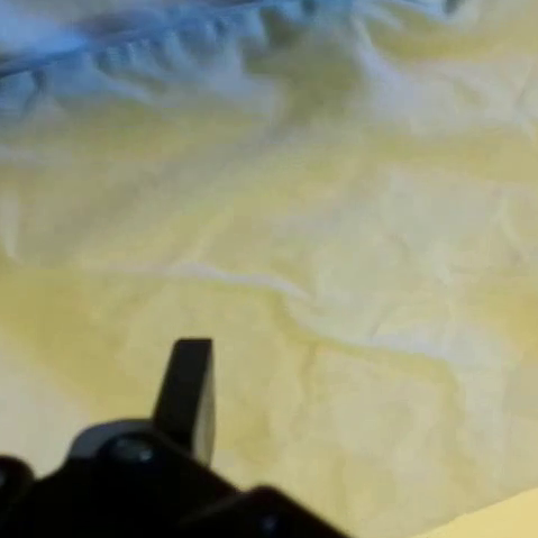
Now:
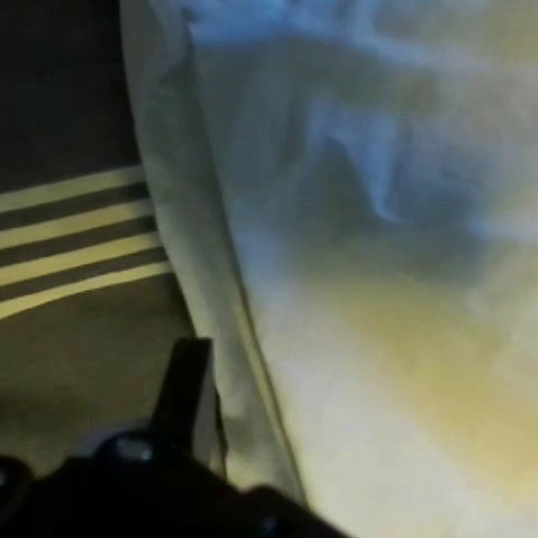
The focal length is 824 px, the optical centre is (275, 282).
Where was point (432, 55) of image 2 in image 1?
[34, 154]
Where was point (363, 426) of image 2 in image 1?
[20, 402]
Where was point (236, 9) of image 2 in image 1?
out of view
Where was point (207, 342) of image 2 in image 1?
on the gripper
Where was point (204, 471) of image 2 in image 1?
on the gripper
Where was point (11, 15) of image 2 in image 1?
out of view
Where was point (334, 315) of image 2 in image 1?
out of view
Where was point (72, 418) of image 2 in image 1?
out of view
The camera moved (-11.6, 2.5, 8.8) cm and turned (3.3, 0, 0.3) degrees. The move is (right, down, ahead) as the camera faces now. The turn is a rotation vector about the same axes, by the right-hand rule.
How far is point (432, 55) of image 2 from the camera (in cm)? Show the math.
Same point in image 1: (34, 154)
Lens distortion: small
Corrected for the turn = (34, 154) rotated by (-3.3, 0, -0.3) degrees = (35, 203)
Parallax in x = 35 - 432 = -397 px
Pixels from centre = 35 - 275 = -240 px
Depth = (focal length · move right - pixels from centre · move ahead) / parallax = (824 · (-11.6) - (-240) · 8.8) / (-397) = (-9558.4 - (-2112)) / (-397) = -7446.4 / (-397) = 18.8 cm
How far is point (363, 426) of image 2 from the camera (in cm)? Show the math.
Same point in image 1: (20, 402)
Lens distortion: small
Corrected for the turn = (20, 402) rotated by (-3.3, 0, -0.3) degrees = (18, 452)
Parallax in x = 18 - 363 = -345 px
Pixels from centre = 18 - 275 = -257 px
Depth = (focal length · move right - pixels from centre · move ahead) / parallax = (824 · (-11.6) - (-257) · 8.8) / (-345) = (-9558.4 - (-2261.6)) / (-345) = -7296.8 / (-345) = 21.2 cm
